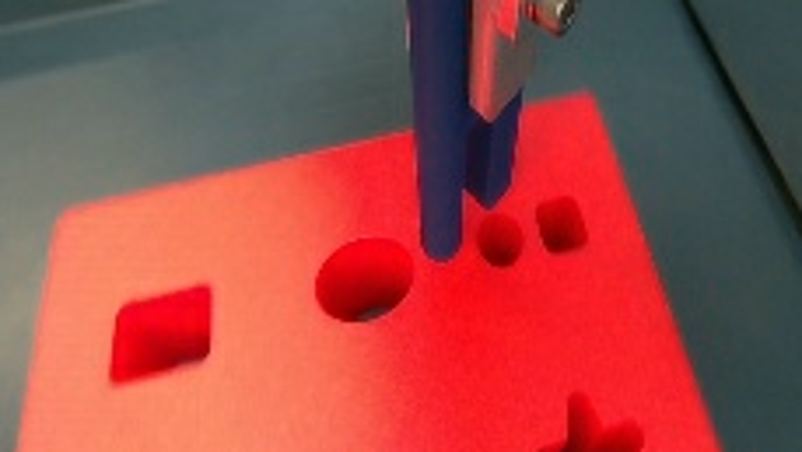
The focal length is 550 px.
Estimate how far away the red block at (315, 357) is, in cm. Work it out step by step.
True span ≈ 23.1 cm
Endpoints: (36, 357), (684, 357)
Apparent span = 684 - 36 = 648 px
Distance = focal length · true span / apparent span = 550 · 23.1 / 648 = 19.6 cm
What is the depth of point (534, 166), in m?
0.229
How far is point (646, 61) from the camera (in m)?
0.319
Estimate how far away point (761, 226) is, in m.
0.272
